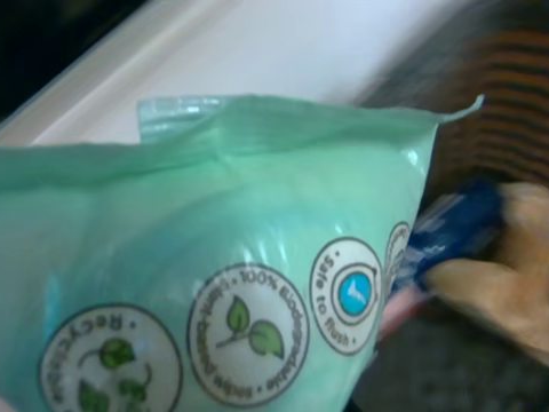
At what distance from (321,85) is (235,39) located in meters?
0.155

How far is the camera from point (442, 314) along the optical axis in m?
0.472

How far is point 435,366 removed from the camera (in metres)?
0.444

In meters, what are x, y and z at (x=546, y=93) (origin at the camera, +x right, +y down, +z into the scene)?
(0.284, -0.118, 0.410)

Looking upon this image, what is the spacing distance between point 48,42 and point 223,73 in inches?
6.76

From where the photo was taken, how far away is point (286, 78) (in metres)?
0.454

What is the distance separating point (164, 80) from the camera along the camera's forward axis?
0.352 metres

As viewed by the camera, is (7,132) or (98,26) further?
(98,26)

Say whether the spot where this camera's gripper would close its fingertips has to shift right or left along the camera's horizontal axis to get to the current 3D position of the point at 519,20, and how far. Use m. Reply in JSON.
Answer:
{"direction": "right", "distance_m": 0.247}

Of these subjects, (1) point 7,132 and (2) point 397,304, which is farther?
(2) point 397,304

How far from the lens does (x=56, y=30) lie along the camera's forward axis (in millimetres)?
338

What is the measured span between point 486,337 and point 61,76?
21.10 inches

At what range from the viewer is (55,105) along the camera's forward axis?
1.022 ft

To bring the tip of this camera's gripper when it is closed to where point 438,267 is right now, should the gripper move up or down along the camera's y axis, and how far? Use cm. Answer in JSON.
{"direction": "down", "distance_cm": 3.7}

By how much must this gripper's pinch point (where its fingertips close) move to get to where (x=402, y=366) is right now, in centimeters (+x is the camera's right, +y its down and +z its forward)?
(15.8, 15.6, 35.5)

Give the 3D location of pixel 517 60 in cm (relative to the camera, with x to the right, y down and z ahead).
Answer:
(25.0, -15.1, 40.1)

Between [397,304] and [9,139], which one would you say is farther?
[397,304]

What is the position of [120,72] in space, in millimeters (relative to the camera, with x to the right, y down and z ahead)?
(-139, -121, 325)

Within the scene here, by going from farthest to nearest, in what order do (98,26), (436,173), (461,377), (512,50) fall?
1. (436,173)
2. (461,377)
3. (512,50)
4. (98,26)

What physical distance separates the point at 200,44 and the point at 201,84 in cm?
3.9

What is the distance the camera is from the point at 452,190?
50.0 cm

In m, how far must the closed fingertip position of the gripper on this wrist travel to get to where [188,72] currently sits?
0.327

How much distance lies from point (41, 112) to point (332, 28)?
1.130ft

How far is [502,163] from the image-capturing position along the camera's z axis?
1.635 ft

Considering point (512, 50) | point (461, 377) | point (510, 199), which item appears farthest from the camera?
point (510, 199)

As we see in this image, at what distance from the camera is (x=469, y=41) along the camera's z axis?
0.398m

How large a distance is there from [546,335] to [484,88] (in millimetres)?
274
